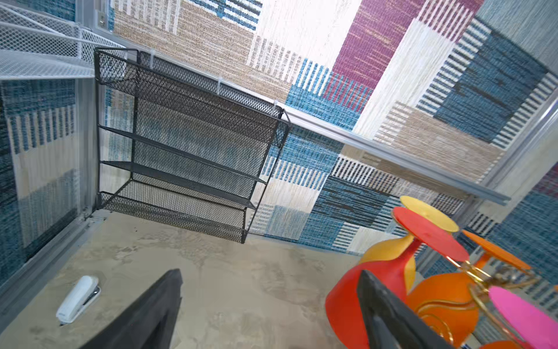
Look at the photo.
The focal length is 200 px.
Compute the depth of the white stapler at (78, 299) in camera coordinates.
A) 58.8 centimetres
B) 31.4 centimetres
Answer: B
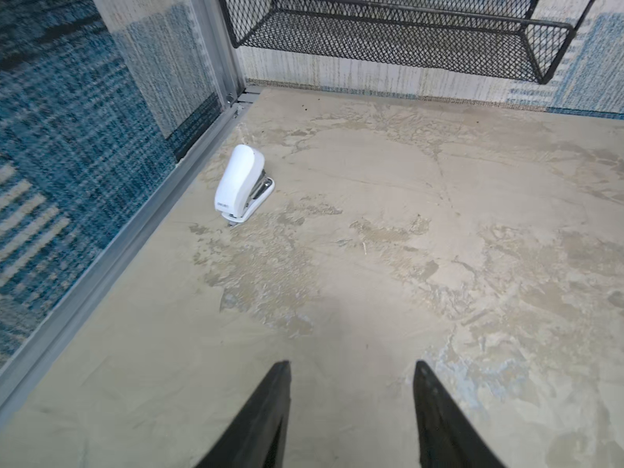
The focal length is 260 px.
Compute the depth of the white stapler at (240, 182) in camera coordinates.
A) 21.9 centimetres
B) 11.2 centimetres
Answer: A
